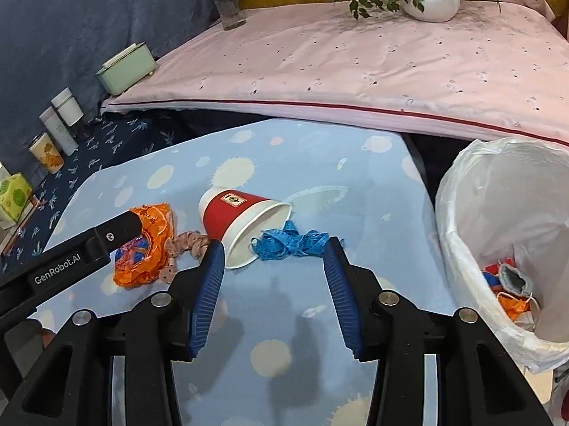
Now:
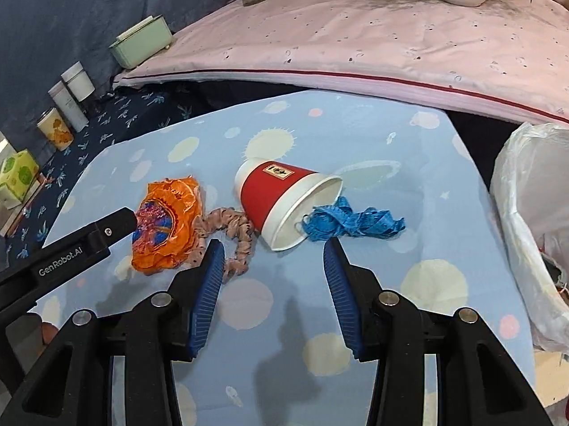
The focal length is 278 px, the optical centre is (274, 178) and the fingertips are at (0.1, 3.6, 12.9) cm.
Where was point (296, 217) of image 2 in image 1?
[249, 239]
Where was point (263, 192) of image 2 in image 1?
[219, 218]
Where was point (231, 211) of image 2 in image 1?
[195, 234]
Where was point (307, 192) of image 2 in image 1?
[253, 218]
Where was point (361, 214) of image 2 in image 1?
[303, 236]
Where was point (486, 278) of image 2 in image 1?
[421, 294]
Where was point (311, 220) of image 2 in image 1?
[259, 242]
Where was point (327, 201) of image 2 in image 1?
[275, 225]
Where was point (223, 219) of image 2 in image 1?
[189, 241]
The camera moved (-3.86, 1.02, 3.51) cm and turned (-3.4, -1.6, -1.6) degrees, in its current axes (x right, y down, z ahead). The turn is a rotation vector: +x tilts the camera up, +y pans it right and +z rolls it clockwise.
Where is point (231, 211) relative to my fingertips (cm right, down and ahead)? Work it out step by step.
In image 1: (195, 234)
Lens distortion: too large to triangulate
Estimated depth ~ 26.4 cm
Right of the camera = (x - centre x) * depth / focal length = (231 - 274) * 26.4 / 278 = -4.1 cm
Down from the camera = (y - centre y) * depth / focal length = (211 - 178) * 26.4 / 278 = 3.1 cm
From the fingertips = (right, down, depth) - fingertips = (-4.1, 3.1, 26.4) - (0.1, 3.6, 12.9) = (-4.2, -0.5, 13.5) cm
Between the fingers? no
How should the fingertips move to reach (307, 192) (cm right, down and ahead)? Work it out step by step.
In image 1: (253, 218)
Lens distortion: small
Without the rotation = (253, 218) rotated by (3.4, 1.6, 1.6) degrees = (260, 201)
Shift in x = 260 - 307 = -47 px
Pixels from centre = 260 - 274 = -14 px
Depth = (focal length * move right - pixels from centre * move ahead) / shift = (278 * (-3.86) - (-14) * 3.51) / (-47) = (-1073.08 - (-49.14)) / (-47) = -1023.94 / (-47) = 21.8 cm
Right of the camera = (x - centre x) * depth / focal length = (307 - 274) * 21.8 / 278 = 2.6 cm
Down from the camera = (y - centre y) * depth / focal length = (192 - 178) * 21.8 / 278 = 1.1 cm
From the fingertips = (right, down, depth) - fingertips = (2.6, 1.1, 21.8) - (0.1, 3.6, 12.9) = (2.5, -2.5, 8.9) cm
Between the fingers? no
